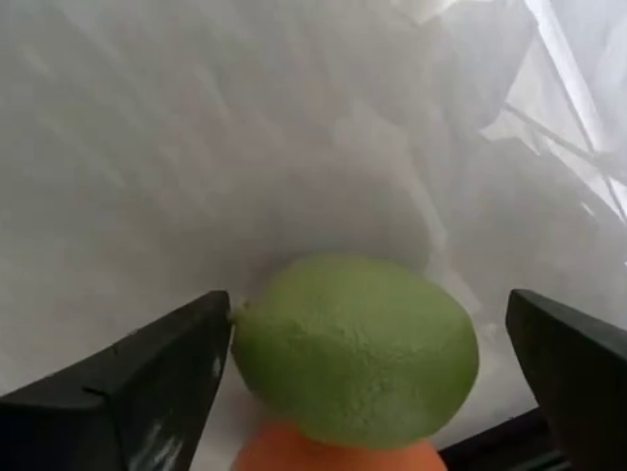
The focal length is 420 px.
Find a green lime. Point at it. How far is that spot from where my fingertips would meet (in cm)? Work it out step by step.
Where the fingertips would meet: at (371, 309), depth: about 10.9 cm
Green lime: at (355, 347), depth: about 8.4 cm
Forward = object depth - fingertip depth = 8.4 - 10.9 = -2.5 cm
Right of the fingertips: about -0.5 cm
Down from the fingertips: about 0.3 cm
Total distance = sqrt(forward^2 + right^2 + down^2) = sqrt((-2.5)^2 + (-0.5)^2 + 0.3^2) = 2.6 cm
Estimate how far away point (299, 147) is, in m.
0.090
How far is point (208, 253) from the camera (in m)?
0.104
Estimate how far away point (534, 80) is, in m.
0.086
